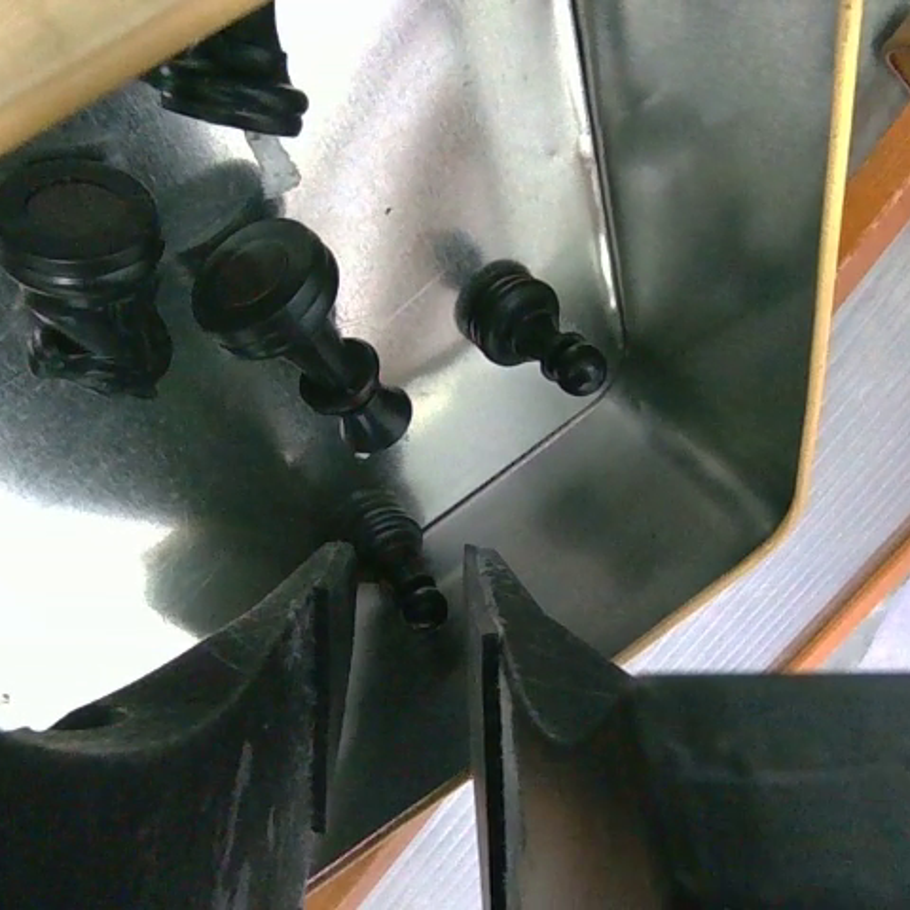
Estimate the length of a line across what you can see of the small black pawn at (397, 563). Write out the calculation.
Actual span: about 2.7 cm
Edges: (370, 491), (421, 628)
Span in the image = sqrt((421 - 370)^2 + (628 - 491)^2) = 146 px
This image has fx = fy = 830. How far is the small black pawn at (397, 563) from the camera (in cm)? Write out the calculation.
Distance from the camera = focal length * actual span / span in the image = 830 * 2.7 / 146 = 15.3 cm
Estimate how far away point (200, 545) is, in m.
0.14
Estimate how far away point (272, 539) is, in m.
0.15
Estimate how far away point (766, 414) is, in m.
0.13
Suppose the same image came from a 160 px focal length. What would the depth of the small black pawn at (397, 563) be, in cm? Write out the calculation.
Distance from the camera = focal length * actual span / span in the image = 160 * 2.7 / 146 = 3.0 cm
